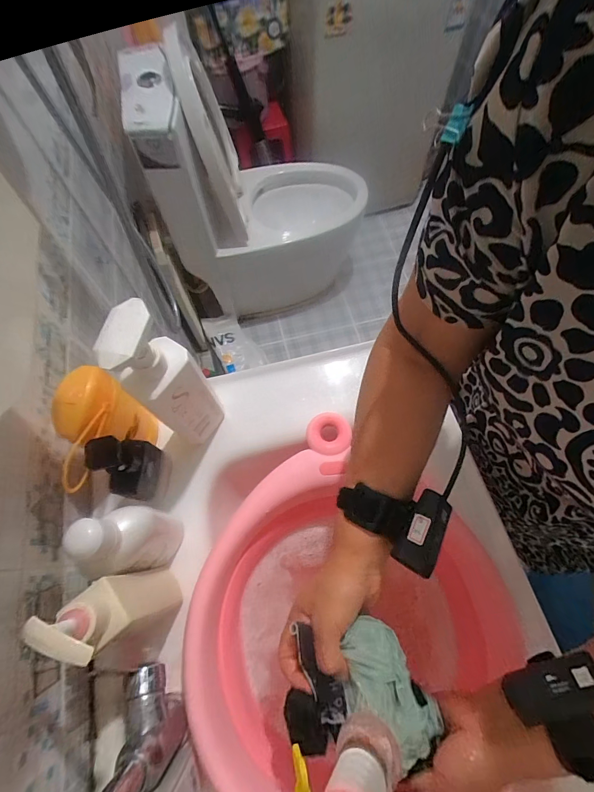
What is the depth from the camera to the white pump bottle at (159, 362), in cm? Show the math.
Edge pixels: (107, 316), (214, 434)
Physical span across the view ≈ 17.9 cm
Apparent span = √((214 - 107)² + (434 - 316)²) = 159 px
Focal length ≈ 360 px
Distance from the camera = focal length · physical span / apparent span = 360 · 17.9 / 159 = 40.5 cm
